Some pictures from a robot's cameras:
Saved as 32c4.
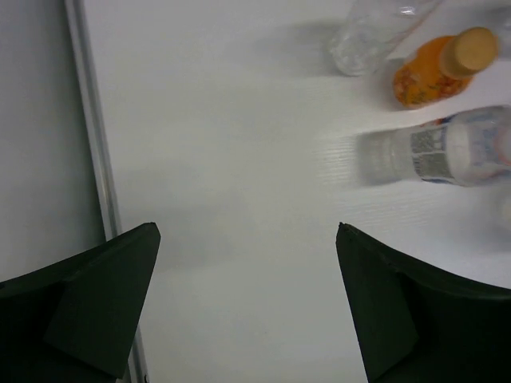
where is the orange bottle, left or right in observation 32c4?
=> Right.
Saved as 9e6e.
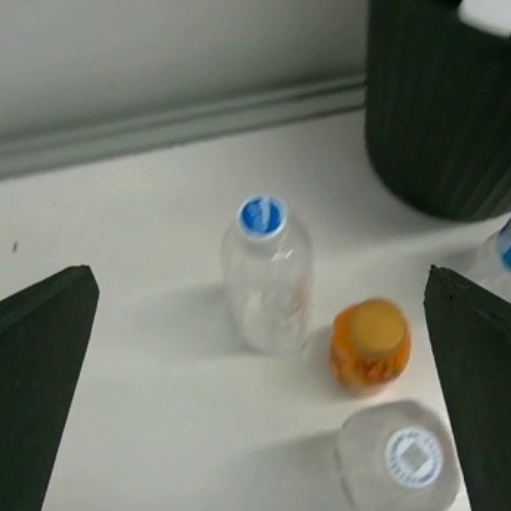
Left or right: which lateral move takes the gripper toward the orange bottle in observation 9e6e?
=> Right.
